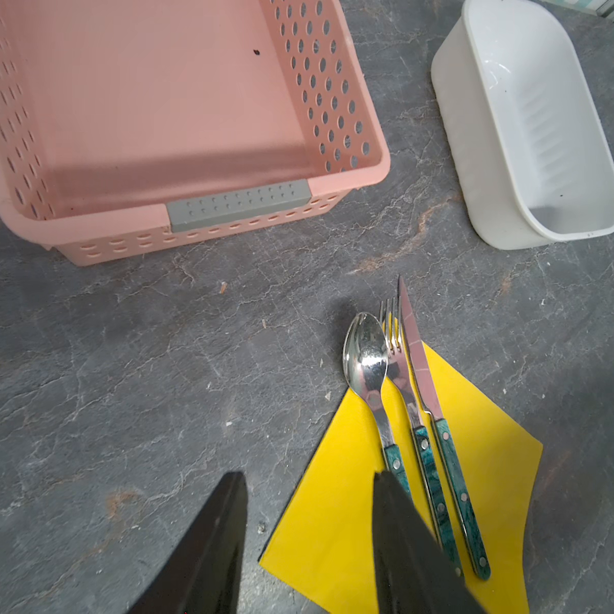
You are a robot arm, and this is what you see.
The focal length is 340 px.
If the pink basket near (170,124) slid sideways at a constant speed, which way, left or right, would get it out of the photo sooner?
Answer: left
Which way should the camera pan to push the pink basket near (170,124) out of the frame as quickly as possible: left or right?
Answer: right
